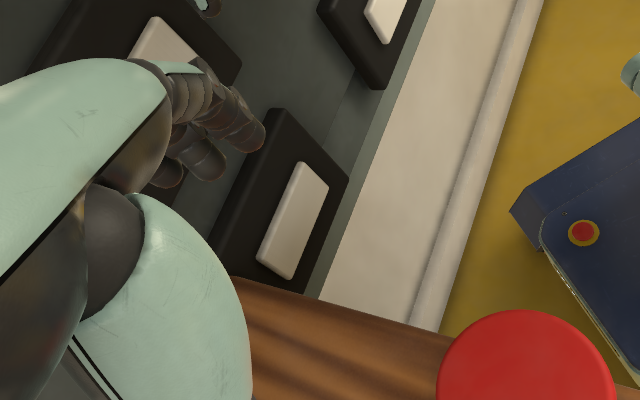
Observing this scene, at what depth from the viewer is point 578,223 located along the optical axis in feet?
3.154

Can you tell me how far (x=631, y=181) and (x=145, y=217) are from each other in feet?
3.354

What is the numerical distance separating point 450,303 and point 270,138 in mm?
792

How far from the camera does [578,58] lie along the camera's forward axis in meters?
1.353

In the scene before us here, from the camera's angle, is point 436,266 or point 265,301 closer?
point 265,301

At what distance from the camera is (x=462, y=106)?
124.4 centimetres

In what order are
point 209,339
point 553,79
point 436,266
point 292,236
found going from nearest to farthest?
1. point 209,339
2. point 292,236
3. point 436,266
4. point 553,79

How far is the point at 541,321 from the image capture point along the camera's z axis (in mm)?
310

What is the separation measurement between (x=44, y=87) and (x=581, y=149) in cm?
129.9

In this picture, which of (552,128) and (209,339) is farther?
(552,128)

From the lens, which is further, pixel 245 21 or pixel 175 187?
pixel 245 21

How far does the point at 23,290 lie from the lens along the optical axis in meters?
0.067

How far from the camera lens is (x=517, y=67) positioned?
1392 millimetres

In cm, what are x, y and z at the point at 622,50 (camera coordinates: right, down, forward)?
(67.7, -33.5, 130.6)

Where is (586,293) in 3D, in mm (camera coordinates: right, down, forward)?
(418, 146, 914)

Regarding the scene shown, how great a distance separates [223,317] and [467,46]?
1225 millimetres

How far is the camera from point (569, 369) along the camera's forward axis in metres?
0.293

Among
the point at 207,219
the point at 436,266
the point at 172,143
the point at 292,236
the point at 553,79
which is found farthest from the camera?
the point at 553,79

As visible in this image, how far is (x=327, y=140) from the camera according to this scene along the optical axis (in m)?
0.678

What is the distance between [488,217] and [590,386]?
3.352 feet

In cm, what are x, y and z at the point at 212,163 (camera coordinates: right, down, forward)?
(-4.1, -1.4, 22.1)

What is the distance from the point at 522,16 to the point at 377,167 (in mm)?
654

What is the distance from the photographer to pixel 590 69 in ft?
4.343
